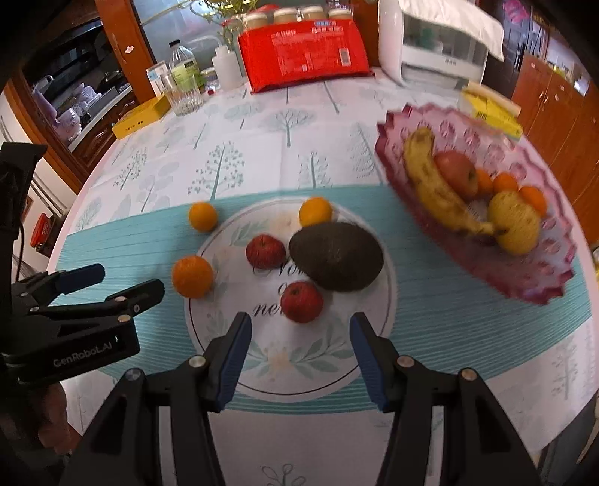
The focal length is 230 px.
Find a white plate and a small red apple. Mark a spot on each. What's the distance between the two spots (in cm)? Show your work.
White plate: at (300, 381), depth ≈ 16.6 cm
Small red apple: at (301, 301), depth ≈ 16.7 cm
Difference in the image plane ≈ 6.8 cm
Depth difference = 16.7 − 16.6 = 0.1 cm
Distance = √(difference in the image plane² + depth difference²) = √(6.8² + 0.1²) = 6.8 cm
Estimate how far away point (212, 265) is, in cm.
22.2
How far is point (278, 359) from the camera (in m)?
0.176
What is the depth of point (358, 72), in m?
0.395
